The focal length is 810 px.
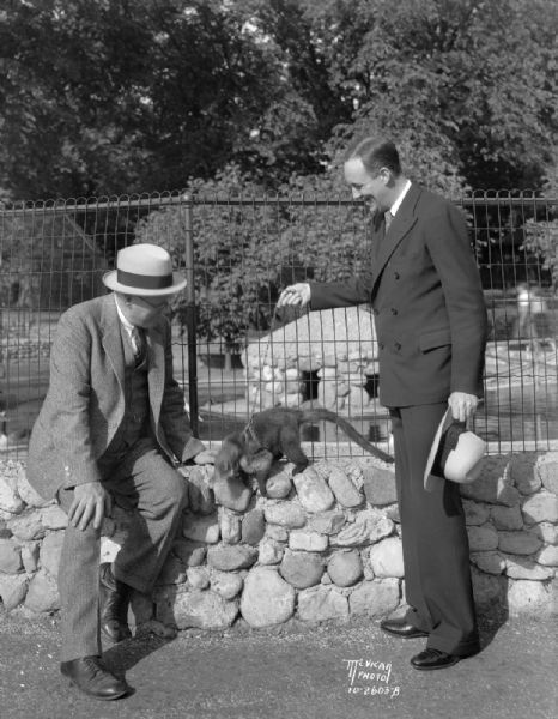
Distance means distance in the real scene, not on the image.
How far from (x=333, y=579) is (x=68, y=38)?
20.0 metres

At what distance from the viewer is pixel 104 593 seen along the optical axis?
417cm

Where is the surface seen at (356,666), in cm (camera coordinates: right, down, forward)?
(36, 145, 380)

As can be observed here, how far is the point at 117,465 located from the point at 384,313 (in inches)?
61.1

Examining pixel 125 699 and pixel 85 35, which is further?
pixel 85 35

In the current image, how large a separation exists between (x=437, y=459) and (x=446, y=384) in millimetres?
355

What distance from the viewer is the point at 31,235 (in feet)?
17.8

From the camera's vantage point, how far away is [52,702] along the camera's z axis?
3506 millimetres

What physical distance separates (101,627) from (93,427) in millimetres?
1041

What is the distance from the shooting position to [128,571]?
4.13 meters

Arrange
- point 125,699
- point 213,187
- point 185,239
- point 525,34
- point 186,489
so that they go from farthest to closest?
point 525,34 > point 213,187 > point 185,239 > point 186,489 > point 125,699

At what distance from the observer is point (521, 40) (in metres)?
20.5

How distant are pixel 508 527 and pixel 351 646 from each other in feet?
3.68

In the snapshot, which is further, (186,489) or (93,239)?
(93,239)

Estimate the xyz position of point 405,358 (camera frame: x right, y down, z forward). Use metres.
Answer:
(0.60, 0.00, 3.81)

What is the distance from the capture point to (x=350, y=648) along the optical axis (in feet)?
13.3

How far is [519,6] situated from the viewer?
2038 centimetres

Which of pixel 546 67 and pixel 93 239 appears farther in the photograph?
pixel 546 67

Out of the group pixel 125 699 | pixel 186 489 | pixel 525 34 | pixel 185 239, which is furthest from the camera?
pixel 525 34

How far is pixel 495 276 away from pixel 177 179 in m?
18.8

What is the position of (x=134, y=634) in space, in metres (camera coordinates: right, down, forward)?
(-0.76, 1.45, 4.26)

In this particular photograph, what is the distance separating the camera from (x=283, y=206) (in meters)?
5.32

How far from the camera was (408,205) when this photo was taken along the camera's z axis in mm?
3811
